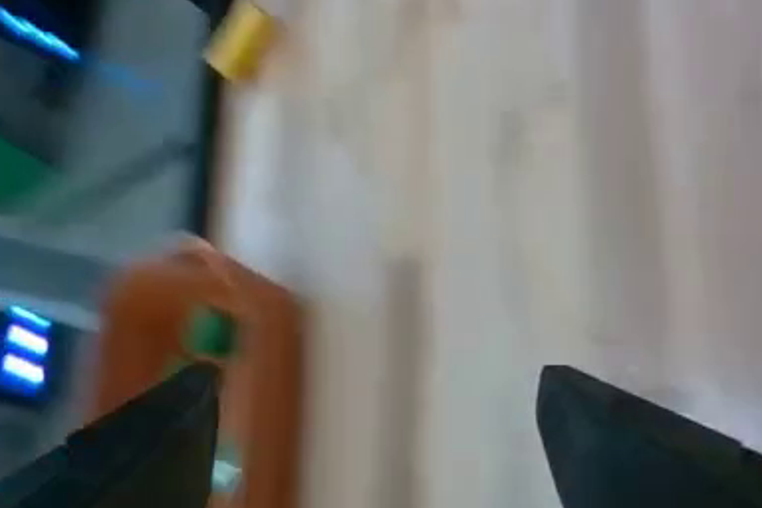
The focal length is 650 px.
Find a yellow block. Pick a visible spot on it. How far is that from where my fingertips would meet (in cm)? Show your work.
Where the fingertips would meet: at (386, 396), depth ~ 11.0 cm
Yellow block: at (245, 36), depth ~ 53.7 cm
Forward = object depth - fingertip depth = 53.7 - 11.0 = 42.7 cm
Right of the fingertips ~ -7.9 cm
Down from the fingertips ~ -22.6 cm
Distance = sqrt(forward**2 + right**2 + down**2) = sqrt(42.7**2 + (-7.9)**2 + (-22.6)**2) = 49.0 cm
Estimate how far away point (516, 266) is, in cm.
33.0
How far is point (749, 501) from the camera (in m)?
0.061
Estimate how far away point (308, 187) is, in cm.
46.2
